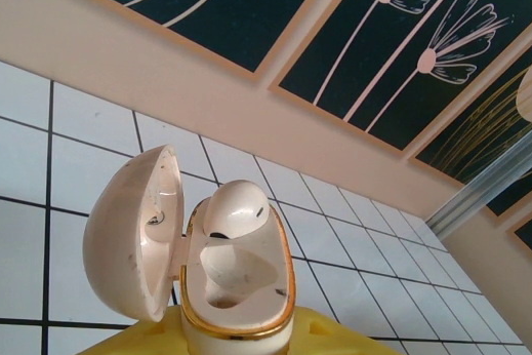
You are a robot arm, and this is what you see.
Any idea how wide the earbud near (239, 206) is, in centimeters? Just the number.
1.5
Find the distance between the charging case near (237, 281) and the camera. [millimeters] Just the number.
83
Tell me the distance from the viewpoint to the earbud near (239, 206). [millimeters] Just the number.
93
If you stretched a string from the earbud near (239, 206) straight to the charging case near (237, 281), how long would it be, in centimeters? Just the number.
1.8
